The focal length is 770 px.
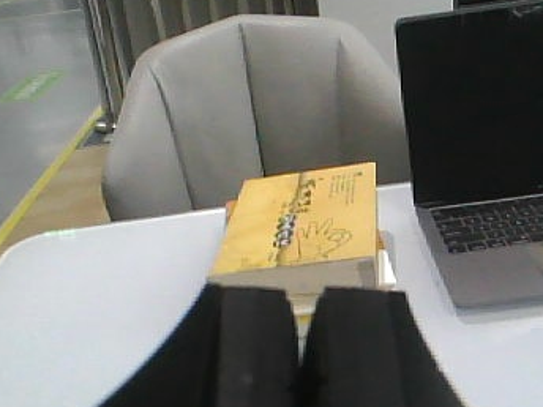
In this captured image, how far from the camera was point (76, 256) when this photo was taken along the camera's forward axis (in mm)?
887

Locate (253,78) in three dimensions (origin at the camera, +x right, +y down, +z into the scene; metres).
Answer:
(-0.028, -0.197, 1.206)

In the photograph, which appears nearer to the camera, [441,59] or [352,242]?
[352,242]

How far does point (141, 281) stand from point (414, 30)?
386 millimetres

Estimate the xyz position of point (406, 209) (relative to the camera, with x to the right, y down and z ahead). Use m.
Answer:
(0.154, 0.006, 0.875)

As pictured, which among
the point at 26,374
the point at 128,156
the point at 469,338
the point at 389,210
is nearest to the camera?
the point at 469,338

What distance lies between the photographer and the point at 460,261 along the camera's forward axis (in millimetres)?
730

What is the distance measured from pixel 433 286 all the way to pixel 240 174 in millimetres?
550

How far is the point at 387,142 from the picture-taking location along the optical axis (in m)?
1.135

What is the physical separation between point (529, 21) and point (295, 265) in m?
0.378

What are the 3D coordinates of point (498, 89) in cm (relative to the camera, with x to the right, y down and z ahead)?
(24.2, -12.2, 81.5)

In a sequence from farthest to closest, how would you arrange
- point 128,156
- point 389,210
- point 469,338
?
1. point 128,156
2. point 389,210
3. point 469,338

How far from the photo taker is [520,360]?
59.6 centimetres

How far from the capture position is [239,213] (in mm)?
772

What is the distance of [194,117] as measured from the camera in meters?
1.179

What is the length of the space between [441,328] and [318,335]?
0.571 m

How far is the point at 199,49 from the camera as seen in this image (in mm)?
1187

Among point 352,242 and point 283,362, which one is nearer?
point 283,362

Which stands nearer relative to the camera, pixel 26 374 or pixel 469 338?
pixel 469 338

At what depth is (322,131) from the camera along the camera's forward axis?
1193 mm

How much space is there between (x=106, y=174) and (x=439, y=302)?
22.67 inches

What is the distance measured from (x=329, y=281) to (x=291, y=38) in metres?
0.631

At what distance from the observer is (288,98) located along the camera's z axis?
3.925 ft
